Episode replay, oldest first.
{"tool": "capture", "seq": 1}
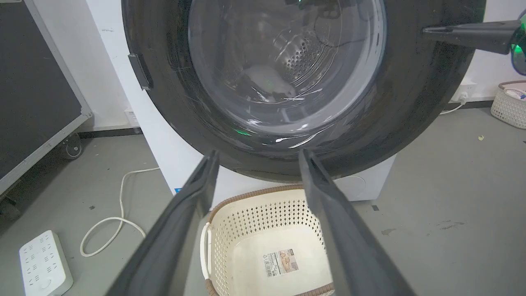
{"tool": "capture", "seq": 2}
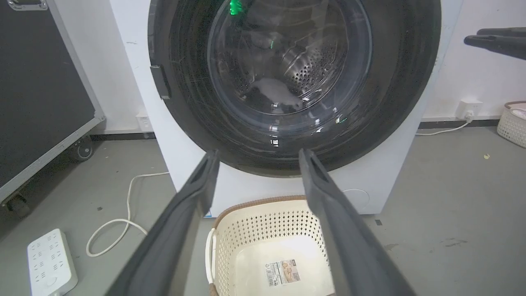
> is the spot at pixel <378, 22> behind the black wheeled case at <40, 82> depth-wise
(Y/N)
N.
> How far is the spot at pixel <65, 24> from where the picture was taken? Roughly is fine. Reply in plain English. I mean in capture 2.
The z-distance from the camera to the spot at pixel <65, 24> is 82cm.
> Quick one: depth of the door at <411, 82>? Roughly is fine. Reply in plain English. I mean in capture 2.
Relative to the camera, the door at <411, 82> sits at a depth of 34cm.
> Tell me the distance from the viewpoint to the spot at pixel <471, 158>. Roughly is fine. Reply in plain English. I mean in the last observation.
The estimated depth of the spot at pixel <471, 158> from the camera is 83cm.
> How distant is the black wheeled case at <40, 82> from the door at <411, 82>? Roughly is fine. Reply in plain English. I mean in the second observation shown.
The real-world distance between the door at <411, 82> and the black wheeled case at <40, 82> is approximately 120cm.
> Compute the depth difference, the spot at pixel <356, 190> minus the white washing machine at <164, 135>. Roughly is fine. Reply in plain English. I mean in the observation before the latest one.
With the white washing machine at <164, 135> set to zero depth, the spot at pixel <356, 190> sits at 13cm.
